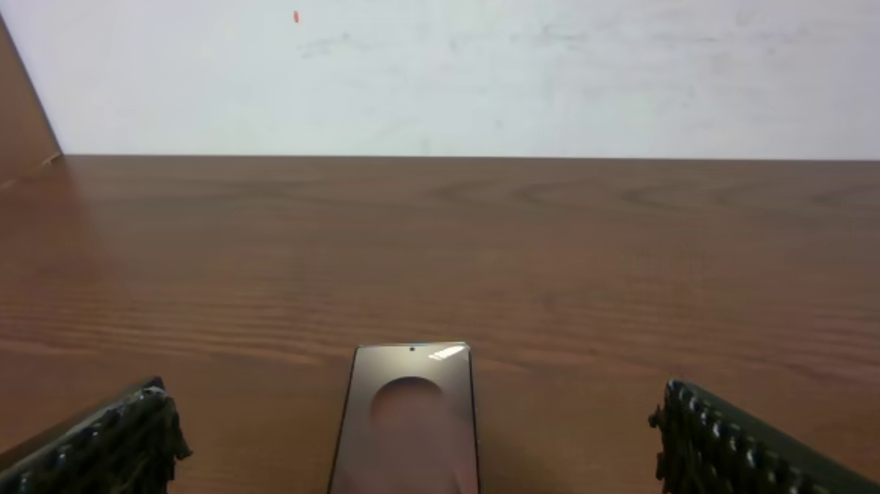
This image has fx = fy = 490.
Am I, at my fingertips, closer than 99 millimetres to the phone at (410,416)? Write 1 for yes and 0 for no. 0
